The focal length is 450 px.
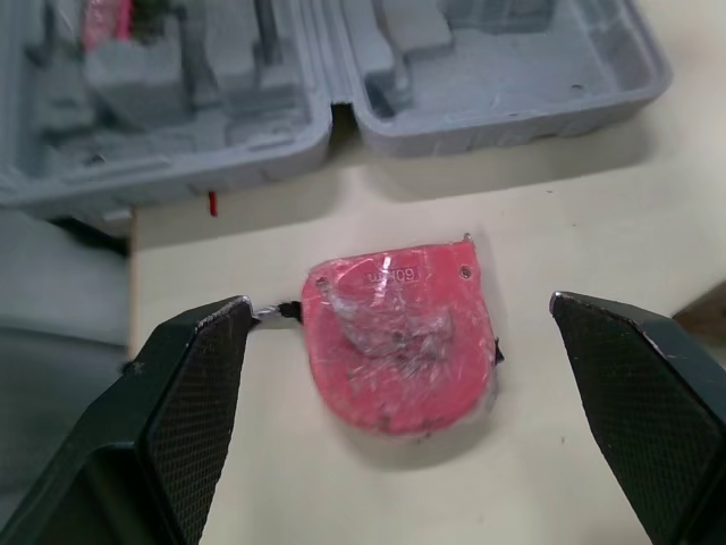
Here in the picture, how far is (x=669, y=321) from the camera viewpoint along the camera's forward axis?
74 mm

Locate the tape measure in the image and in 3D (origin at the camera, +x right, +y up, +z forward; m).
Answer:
(396, 334), at (0.009, -0.019, 0.134)

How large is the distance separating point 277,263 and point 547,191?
10.8cm

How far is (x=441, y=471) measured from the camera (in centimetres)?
13.9

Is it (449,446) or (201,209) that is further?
(201,209)

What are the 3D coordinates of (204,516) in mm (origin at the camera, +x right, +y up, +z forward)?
(-26, -39, 71)

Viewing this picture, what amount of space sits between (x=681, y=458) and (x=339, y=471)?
0.099 metres

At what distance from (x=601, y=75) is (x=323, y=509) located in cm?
19.5

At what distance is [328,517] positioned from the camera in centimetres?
13.2

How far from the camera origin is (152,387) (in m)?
0.062

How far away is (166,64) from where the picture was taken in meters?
0.169

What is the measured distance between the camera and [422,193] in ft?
0.566

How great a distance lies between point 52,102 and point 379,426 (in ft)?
0.566

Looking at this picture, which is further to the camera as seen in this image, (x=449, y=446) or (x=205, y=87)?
(x=205, y=87)

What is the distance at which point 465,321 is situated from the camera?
13.6 centimetres

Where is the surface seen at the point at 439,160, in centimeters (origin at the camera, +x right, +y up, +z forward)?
(2.9, 4.5, 17.7)

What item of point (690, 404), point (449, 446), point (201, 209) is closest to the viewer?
point (690, 404)

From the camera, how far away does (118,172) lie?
145 millimetres
